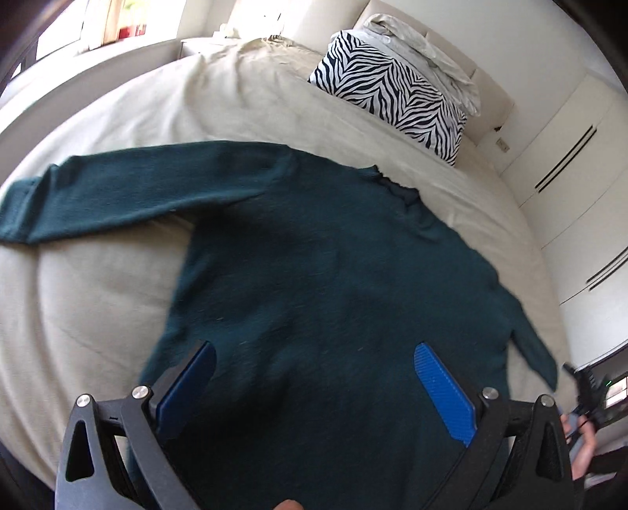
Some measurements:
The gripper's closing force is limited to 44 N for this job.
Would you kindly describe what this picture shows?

A wide-angle view of a bedroom shows a garment spread out on a bed, with a gripper's two blue-padded jaws in the foreground and cabinets to the right.

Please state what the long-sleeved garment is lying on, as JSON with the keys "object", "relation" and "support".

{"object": "long-sleeved garment", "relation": "on", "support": "bed"}

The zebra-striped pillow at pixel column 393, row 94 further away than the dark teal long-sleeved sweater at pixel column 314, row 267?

Yes.

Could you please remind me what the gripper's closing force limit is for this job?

44 N

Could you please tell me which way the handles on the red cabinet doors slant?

The cabinet doors are actually white, and their dark handles slant up to the right.

